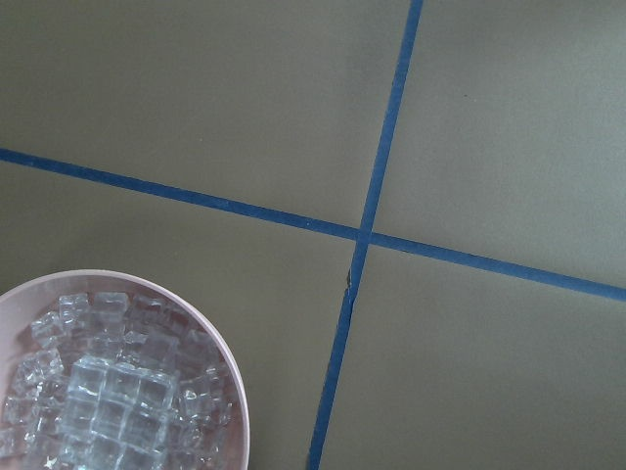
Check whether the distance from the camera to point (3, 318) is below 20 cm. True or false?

False.

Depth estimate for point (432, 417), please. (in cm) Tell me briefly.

36.1 cm or so.

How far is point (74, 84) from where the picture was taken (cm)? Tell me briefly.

About 39.2 cm from the camera.

